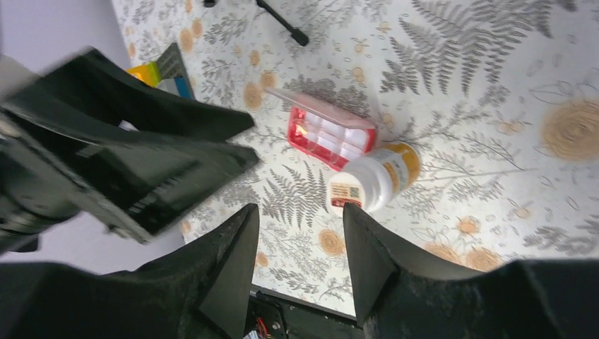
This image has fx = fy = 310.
Euclidean the surface at 97,215–the surface at 515,23 (m):
0.32
the surface at 97,215 vs the surface at 515,23 nearer:
surface at 97,215
range the surface at 540,152 to the surface at 234,152 (m):
0.24
camera-to-surface at 568,148 distance (m):
0.23
straight-line distance the surface at 533,34 to the surface at 568,148 (m):
0.09
viewer distance to the surface at 234,152 (m):
0.18
